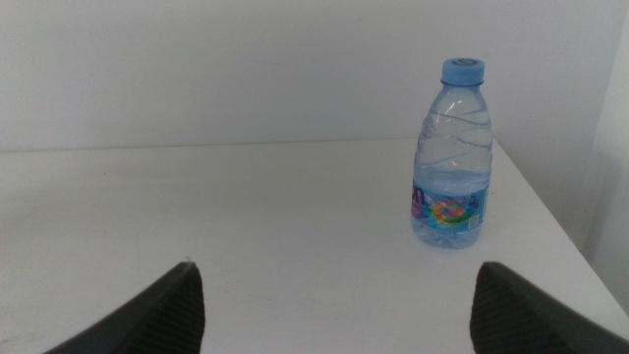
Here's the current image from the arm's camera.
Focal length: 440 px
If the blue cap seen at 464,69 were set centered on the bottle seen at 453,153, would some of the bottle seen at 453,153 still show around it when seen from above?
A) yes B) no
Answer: A) yes
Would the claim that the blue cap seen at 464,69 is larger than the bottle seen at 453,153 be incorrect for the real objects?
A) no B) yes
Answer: B) yes
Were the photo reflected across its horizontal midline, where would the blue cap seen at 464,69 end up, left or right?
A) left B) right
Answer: B) right
